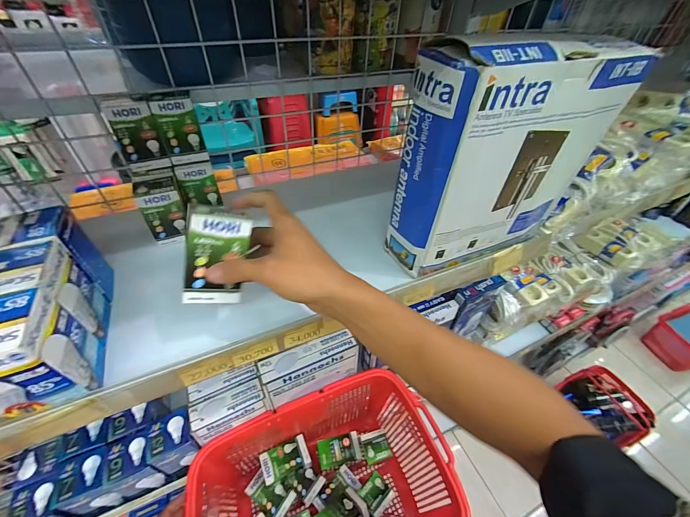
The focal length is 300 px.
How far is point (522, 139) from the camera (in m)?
0.33
